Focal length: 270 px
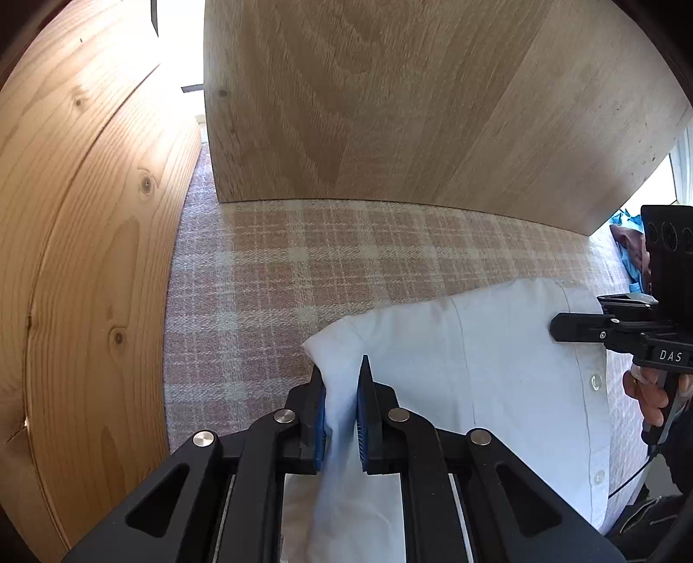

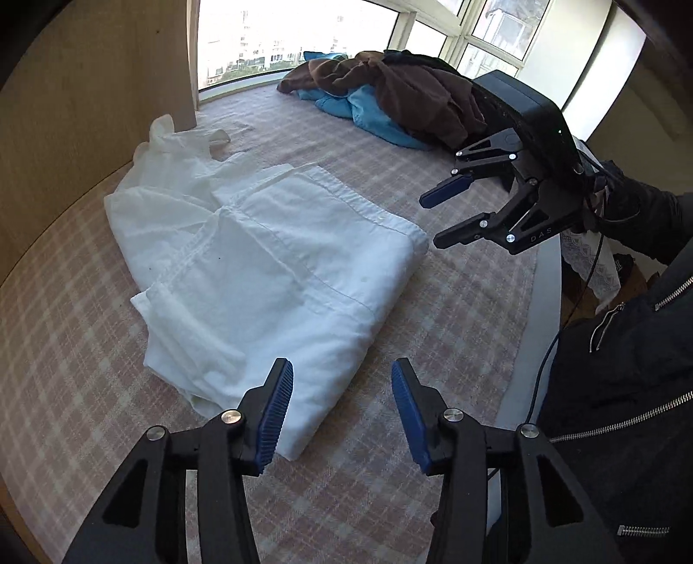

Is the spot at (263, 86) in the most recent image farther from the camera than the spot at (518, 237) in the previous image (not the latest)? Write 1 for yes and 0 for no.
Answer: 1
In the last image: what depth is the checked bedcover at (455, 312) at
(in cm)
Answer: 23.3 centimeters
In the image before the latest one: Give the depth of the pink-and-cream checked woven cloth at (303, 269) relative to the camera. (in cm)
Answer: 19.0 centimeters
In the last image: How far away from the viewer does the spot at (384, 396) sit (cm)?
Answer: 18.6 centimeters
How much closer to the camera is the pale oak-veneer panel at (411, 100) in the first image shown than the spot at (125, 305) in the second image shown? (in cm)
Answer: 4.1 centimeters
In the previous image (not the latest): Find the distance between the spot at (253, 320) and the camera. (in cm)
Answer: 16.6 centimeters
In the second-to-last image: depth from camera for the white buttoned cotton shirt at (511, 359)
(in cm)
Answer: 17.1 centimeters
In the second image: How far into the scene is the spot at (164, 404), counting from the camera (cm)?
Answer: 15.1 centimeters
